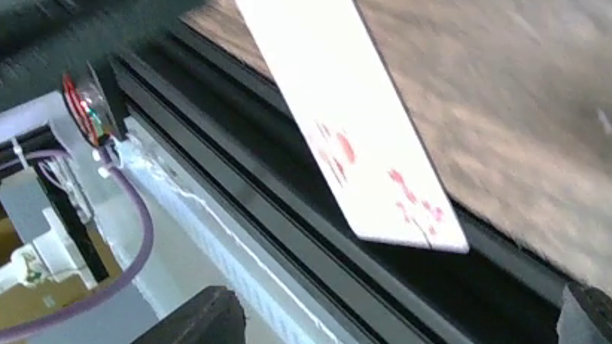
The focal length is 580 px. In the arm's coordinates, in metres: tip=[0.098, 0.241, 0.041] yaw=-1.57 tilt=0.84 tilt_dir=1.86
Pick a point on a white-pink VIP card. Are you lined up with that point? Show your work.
White-pink VIP card: at (295, 0)
Spot straight below the gripper: (529, 217)
Gap right in the picture: about -0.072 m
Gap up in the picture: about 0.021 m
Picture right, in the arm's axes = (cos(yaw), sin(yaw)) = (cos(-1.57), sin(-1.57)) = (0.001, -1.000)
Picture up, in the arm's axes = (-sin(yaw), cos(yaw)) = (1.000, 0.001)
Move = gap right * picture right + gap up * picture up = -0.072 * (0.001, -1.000) + 0.021 * (1.000, 0.001) = (0.021, 0.072) m
Goal = tip + move = (0.098, 0.241) + (0.021, 0.072) = (0.119, 0.313) m
Distance to move = sqrt(0.021^2 + 0.072^2) = 0.075 m
Lined up (within 0.02 m)? 0.075 >= 0.02, so no
